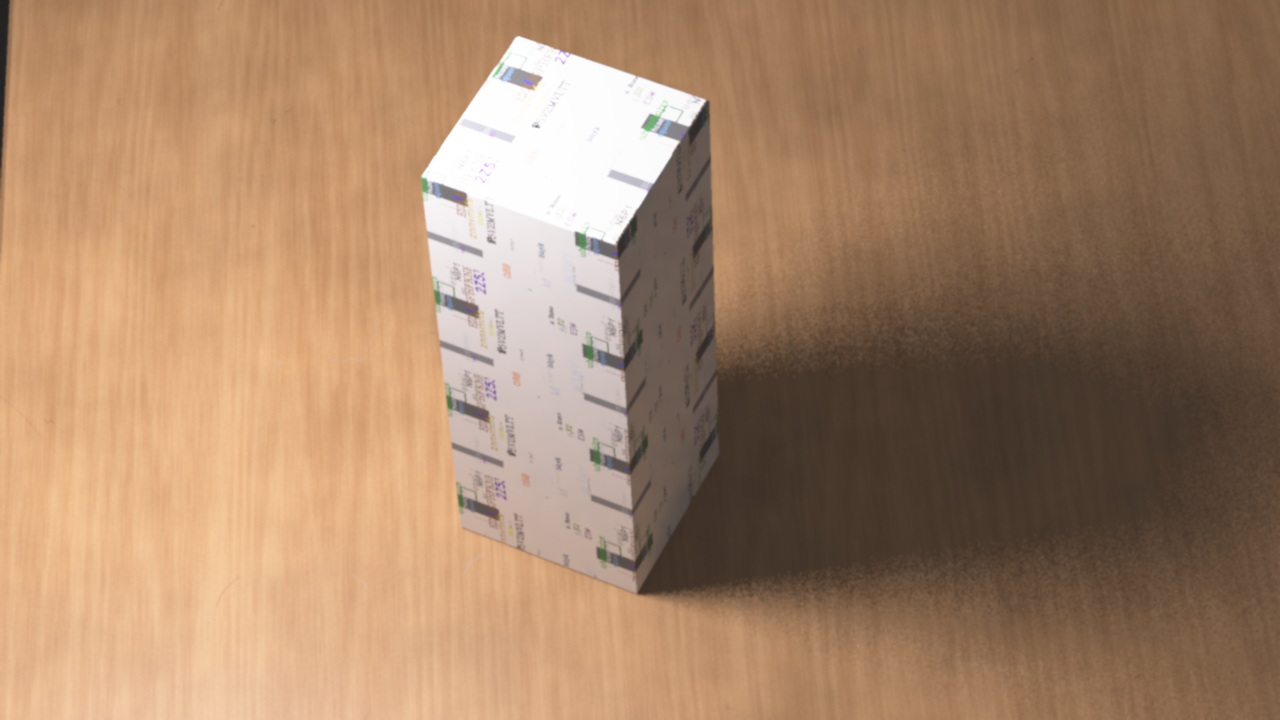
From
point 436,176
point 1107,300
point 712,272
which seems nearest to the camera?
point 436,176

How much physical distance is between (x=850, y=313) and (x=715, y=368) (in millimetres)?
98

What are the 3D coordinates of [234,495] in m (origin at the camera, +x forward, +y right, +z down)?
(1.428, -0.147, 0.049)

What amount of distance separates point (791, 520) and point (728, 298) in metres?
0.106

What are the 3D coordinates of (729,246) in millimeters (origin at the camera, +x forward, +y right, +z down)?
(1494, 34, -43)

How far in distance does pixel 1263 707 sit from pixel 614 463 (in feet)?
0.785

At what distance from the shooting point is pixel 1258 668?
4.487 ft

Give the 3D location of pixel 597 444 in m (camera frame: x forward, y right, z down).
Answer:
(1.335, -0.014, 0.029)

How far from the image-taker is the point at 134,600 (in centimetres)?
140.1

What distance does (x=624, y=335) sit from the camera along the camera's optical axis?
4.210 ft

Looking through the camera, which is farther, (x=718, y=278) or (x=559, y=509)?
(x=718, y=278)

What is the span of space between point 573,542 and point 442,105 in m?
0.232

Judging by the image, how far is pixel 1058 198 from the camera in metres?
1.504

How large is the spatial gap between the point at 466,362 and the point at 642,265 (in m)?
0.089

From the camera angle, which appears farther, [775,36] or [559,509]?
[775,36]

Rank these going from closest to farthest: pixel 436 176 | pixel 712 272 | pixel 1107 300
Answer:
1. pixel 436 176
2. pixel 712 272
3. pixel 1107 300

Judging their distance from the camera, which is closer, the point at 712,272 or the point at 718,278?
the point at 712,272

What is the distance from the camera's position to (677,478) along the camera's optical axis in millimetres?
1394

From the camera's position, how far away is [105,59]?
61.60 inches

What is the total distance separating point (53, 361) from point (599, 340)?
0.898ft

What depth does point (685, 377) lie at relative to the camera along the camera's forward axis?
4.467ft

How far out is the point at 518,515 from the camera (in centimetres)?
139.2

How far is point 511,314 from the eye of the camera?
1301mm
